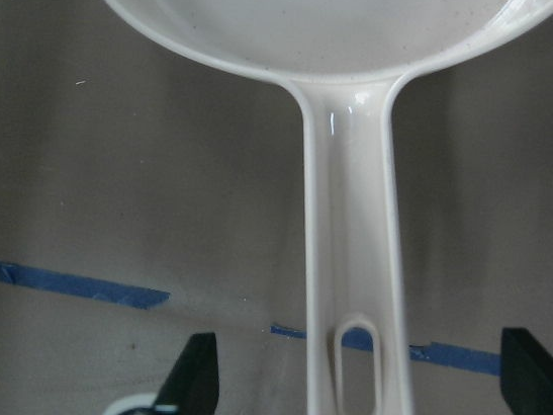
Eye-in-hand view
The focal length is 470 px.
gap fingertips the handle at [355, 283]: 1.2 in
